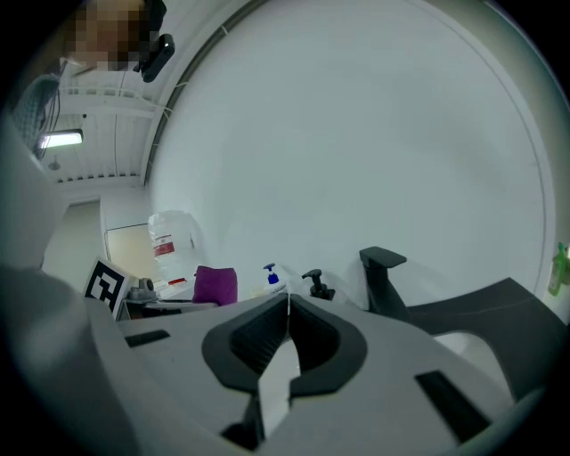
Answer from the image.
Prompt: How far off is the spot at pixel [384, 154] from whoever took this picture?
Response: approx. 24.1 centimeters

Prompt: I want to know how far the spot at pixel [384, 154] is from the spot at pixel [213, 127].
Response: approx. 74.5 centimeters

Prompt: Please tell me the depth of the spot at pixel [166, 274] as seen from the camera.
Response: approx. 63.9 centimeters

